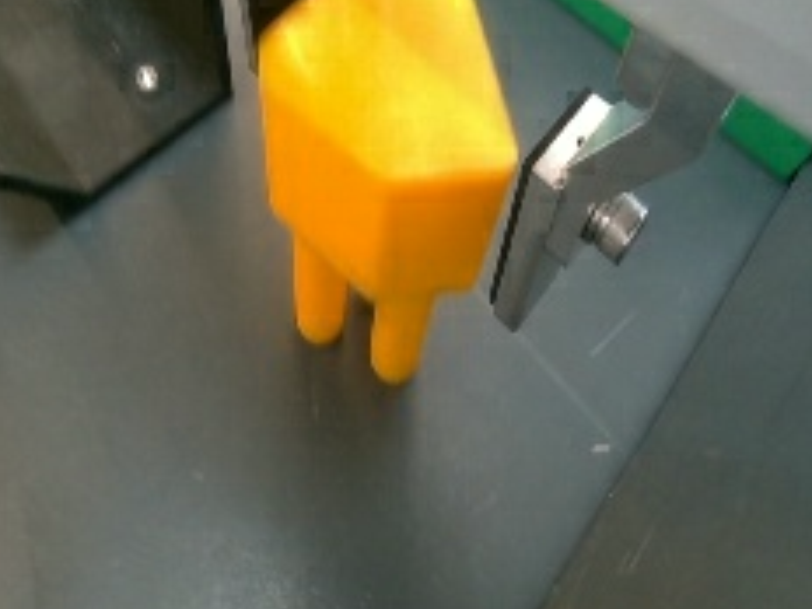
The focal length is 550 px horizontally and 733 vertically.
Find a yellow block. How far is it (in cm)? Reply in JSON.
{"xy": [390, 152], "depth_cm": 12.2}
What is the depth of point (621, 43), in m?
0.30
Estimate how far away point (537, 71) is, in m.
0.29
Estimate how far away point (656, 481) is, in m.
0.18
